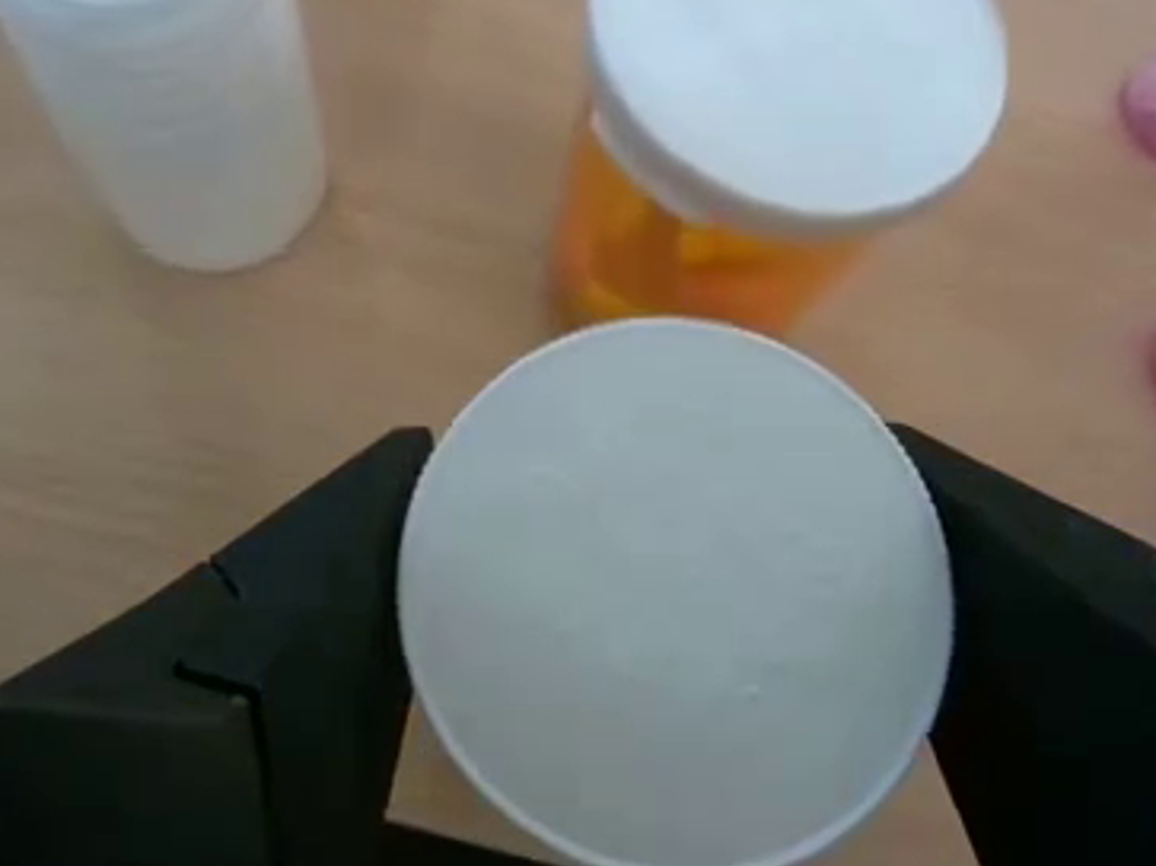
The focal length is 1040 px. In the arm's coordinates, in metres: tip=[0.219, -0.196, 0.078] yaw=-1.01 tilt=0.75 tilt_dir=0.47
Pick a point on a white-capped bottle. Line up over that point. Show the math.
White-capped bottle: pixel (676, 472)
Going straight down, the gripper lands at: (677, 486)
Gap right in the picture ≈ -0.005 m
Gap up in the picture ≈ -0.004 m
Picture right, in the arm's axes = (cos(yaw), sin(yaw)) = (cos(-1.01), sin(-1.01)) = (0.532, -0.847)
Picture up, in the arm's axes = (-sin(yaw), cos(yaw)) = (0.847, 0.532)
Move = gap right × picture right + gap up × picture up = -0.005 × (0.532, -0.847) + (-0.004) × (0.847, 0.532) = (-0.006, 0.002) m
Goal = tip + move = (0.219, -0.196) + (-0.006, 0.002) = (0.213, -0.194) m
Distance to move = √((-0.006)² + 0.002²) = 0.006 m
Already lined up (within 0.02 m)? 0.006 < 0.02, so yes
